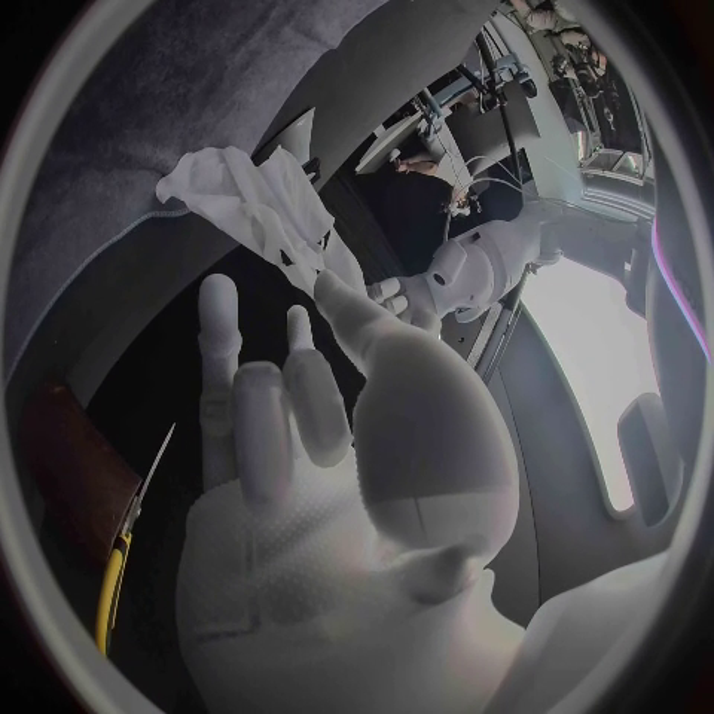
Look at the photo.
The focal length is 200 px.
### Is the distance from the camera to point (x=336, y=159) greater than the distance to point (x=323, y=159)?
Yes

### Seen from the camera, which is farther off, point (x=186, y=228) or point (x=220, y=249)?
Point (x=220, y=249)

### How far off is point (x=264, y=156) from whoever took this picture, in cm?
18.7 cm

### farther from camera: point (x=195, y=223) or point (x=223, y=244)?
Point (x=223, y=244)

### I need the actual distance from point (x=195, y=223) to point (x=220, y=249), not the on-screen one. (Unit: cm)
13.4 cm

